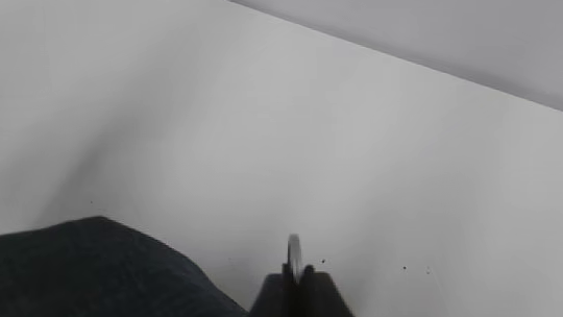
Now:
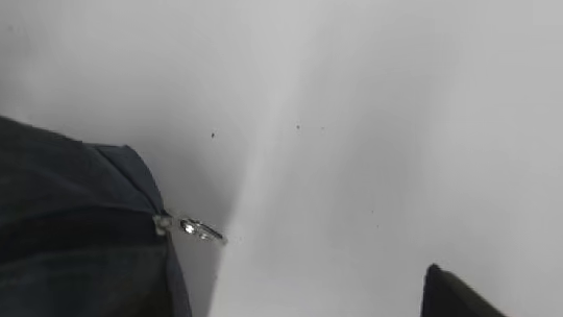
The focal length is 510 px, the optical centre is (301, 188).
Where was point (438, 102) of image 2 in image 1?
[533, 258]
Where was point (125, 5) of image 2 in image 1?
[254, 127]
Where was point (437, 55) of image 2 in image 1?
[533, 214]
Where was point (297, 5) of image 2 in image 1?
[405, 149]
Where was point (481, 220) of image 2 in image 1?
out of view
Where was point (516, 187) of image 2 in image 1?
out of view
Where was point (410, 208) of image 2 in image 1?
out of view
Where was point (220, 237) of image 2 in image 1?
out of view
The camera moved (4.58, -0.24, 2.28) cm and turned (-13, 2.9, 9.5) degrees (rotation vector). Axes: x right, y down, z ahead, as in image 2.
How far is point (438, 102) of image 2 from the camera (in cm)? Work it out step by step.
Same point in image 1: (533, 258)
Lens distortion: small
Corrected for the turn = (533, 258) rotated by (13, -2.9, -9.5) degrees = (502, 106)
Parallax in x = 502 - 438 = 64 px
Pixels from centre = 502 - 301 = 201 px
Depth = (focal length * move right - pixels from centre * move ahead) / parallax = (510 * 4.58 - 201 * 2.28) / 64 = (2335.8 - 458.28) / 64 = 1877.52 / 64 = 29.3 cm
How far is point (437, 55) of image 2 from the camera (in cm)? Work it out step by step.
Same point in image 1: (533, 214)
Lens distortion: small
Corrected for the turn = (533, 214) rotated by (13, -2.9, -9.5) degrees = (499, 62)
Parallax in x = 499 - 437 = 62 px
Pixels from centre = 499 - 301 = 198 px
Depth = (focal length * move right - pixels from centre * move ahead) / parallax = (510 * 4.58 - 198 * 2.28) / 62 = (2335.8 - 451.44) / 62 = 1884.36 / 62 = 30.4 cm
